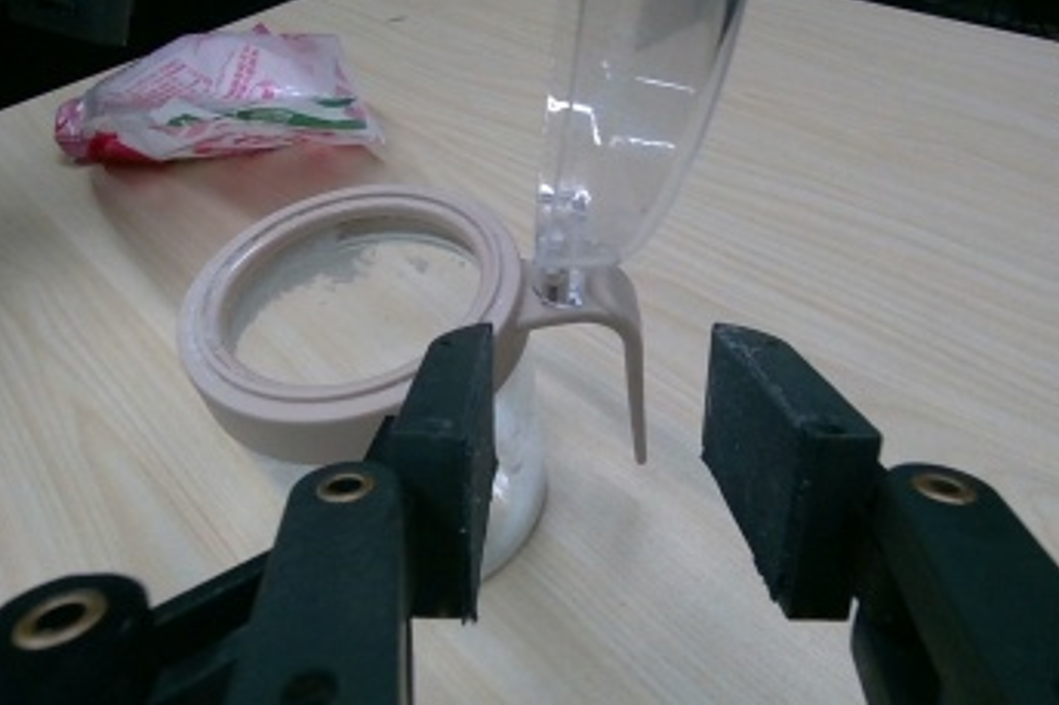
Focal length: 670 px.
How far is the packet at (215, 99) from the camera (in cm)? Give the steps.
Physical span ≈ 6.6 cm
Edge pixels: (210, 36), (220, 156)
Apparent span = √((220 − 210)² + (156 − 36)²) = 120 px
Depth = focal length × physical span / apparent span = 670 × 6.6 / 120 = 36.9 cm
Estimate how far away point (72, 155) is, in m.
0.380
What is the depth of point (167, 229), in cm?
33.3
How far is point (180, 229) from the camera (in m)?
0.333
